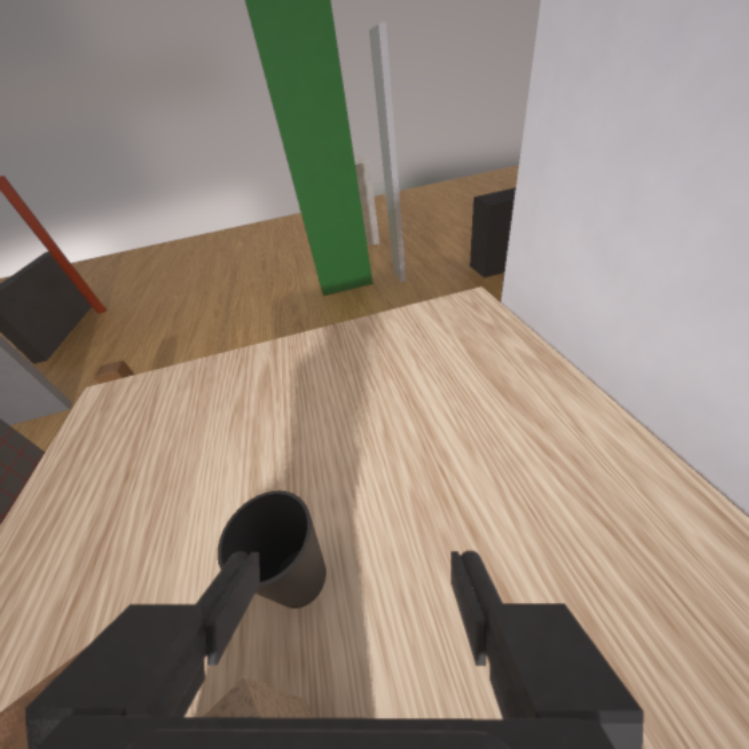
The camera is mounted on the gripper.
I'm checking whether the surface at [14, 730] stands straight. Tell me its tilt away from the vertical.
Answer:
38°
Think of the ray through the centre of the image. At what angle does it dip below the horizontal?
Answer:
41°
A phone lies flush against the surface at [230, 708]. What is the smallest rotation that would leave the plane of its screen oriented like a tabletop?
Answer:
0°
